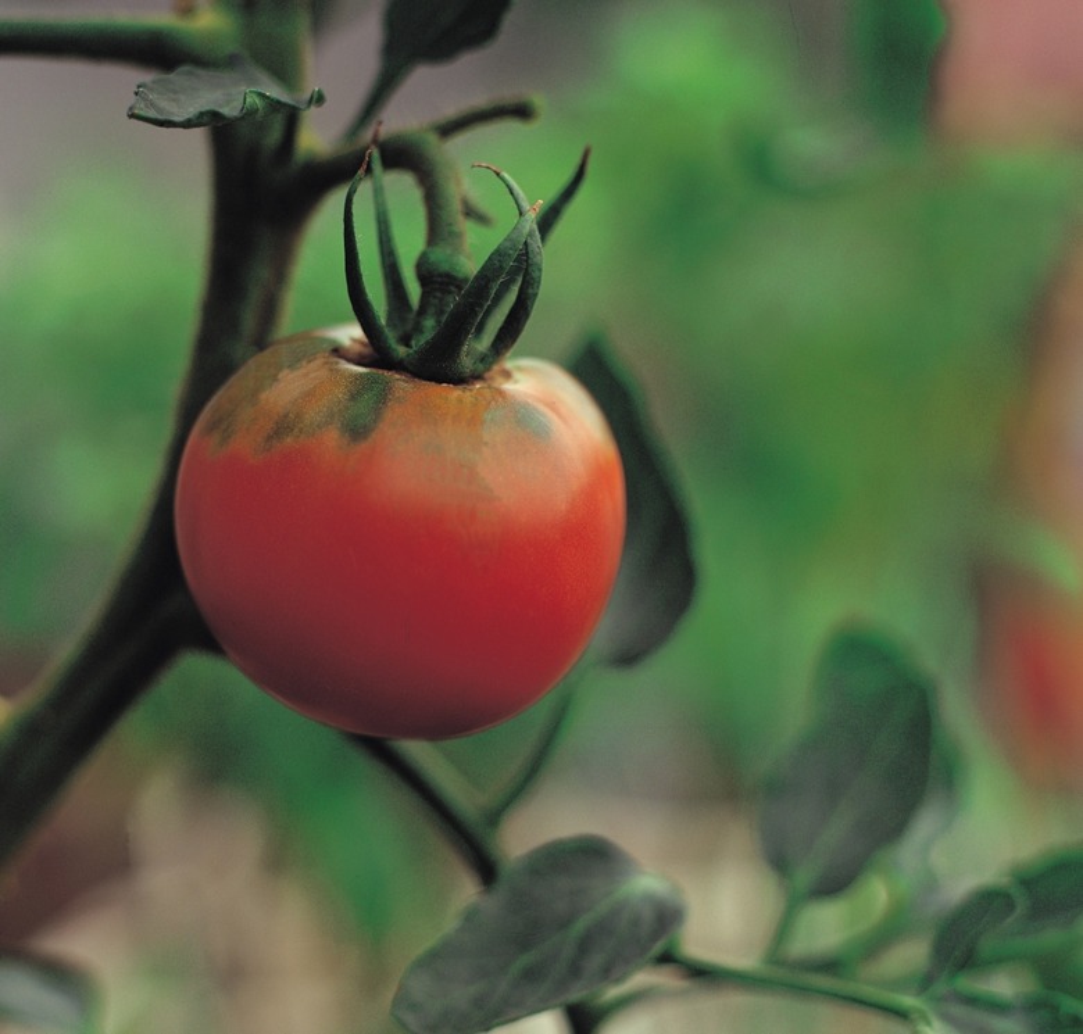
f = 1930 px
(1) I'm about to grab the tomato calyx. How wide is it? I need it in cm. Just the number.
Solution: 2.9
(2) Tell me the distance between the camera and the red tomato at pixel column 397, row 535. I need it in cm. Just the number.
Solution: 24.8
(3) Need the farther of the green leaf at pixel column 647, row 518 and the tomato calyx from the camera.
Solution: green leaf
(4) distance the tomato calyx at pixel column 446, row 274 and the red tomato at pixel column 397, row 535
I need it in cm. Just the number.
Solution: 3.6
(5) The red tomato at pixel column 397, row 535 width? I need it in cm. Just the number.
Solution: 5.8
(6) Work out how long the green leaf at pixel column 647, row 518 is. I need it in cm. Just the number.
Solution: 5.5
